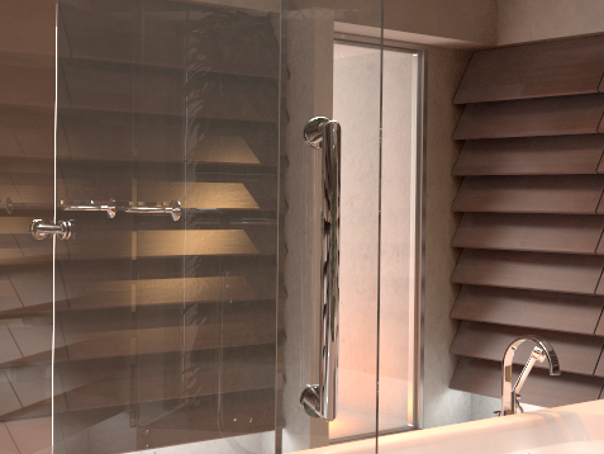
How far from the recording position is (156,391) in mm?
1525

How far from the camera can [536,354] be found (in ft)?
11.8

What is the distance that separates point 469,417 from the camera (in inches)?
238

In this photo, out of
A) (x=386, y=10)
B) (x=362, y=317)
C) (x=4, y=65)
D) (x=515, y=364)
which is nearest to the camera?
(x=4, y=65)

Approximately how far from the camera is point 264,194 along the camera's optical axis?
1546 millimetres

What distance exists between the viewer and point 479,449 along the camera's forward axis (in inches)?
132

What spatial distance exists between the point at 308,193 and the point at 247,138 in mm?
112

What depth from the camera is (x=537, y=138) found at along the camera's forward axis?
5.54 meters

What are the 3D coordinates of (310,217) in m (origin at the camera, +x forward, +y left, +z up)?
(1.56, -0.01, 0.01)

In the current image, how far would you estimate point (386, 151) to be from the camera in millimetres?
5694

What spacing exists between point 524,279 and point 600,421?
6.39 feet

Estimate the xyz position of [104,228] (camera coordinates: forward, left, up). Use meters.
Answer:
(1.51, 0.26, 0.00)

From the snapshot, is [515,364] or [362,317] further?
[515,364]

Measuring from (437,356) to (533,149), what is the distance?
4.00 feet

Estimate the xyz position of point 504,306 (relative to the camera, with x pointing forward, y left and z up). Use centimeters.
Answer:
(566, -103, -40)

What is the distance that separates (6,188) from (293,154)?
1.23ft

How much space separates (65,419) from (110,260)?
21 centimetres

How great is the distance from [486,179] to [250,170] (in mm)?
4408

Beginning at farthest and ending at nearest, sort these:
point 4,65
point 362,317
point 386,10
point 386,10 → point 362,317 → point 4,65

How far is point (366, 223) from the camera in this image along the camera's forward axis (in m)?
1.57

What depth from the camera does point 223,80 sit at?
5.02ft

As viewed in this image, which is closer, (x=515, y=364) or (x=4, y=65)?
(x=4, y=65)

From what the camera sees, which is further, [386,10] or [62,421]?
[386,10]
